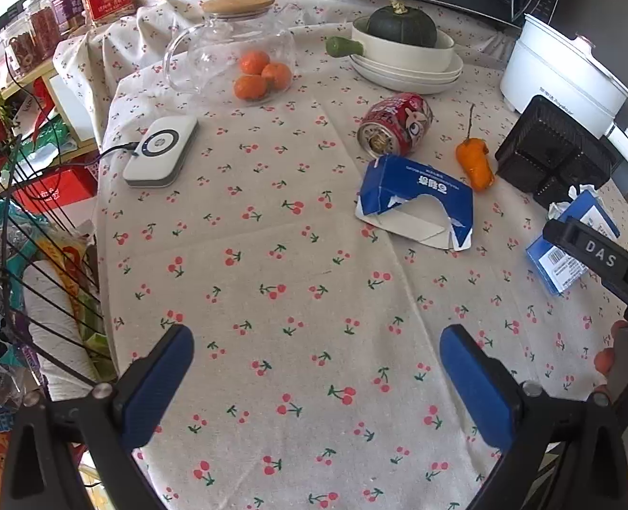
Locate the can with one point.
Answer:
[395, 124]

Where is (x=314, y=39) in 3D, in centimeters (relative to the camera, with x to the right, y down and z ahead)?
(0.0, -33.5, 36.9)

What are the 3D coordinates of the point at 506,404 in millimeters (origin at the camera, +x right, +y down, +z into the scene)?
(52, 41, 59)

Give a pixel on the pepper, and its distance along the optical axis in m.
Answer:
(474, 162), 0.259 m

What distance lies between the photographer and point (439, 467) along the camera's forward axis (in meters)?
0.149

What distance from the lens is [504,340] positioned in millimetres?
195

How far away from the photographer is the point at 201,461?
144 mm

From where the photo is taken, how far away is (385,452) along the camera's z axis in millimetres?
155

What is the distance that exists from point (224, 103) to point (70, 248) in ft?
0.810

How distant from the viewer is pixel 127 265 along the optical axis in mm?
205

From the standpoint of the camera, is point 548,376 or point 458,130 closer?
point 548,376

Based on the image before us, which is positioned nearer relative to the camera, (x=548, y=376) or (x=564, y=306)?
(x=548, y=376)

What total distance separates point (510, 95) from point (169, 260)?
1.772 ft

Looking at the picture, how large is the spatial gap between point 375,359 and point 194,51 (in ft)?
1.181

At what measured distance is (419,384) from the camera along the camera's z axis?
0.589ft

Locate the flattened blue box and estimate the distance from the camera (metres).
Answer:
(417, 201), 0.236 metres

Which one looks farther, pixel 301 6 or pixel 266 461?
pixel 301 6

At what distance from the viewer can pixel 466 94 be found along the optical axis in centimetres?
36.8

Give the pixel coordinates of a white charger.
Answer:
[162, 150]

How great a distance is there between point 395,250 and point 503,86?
0.422m

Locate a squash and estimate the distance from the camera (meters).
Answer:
[402, 28], 0.285 meters

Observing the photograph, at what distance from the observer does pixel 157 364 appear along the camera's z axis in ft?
0.258
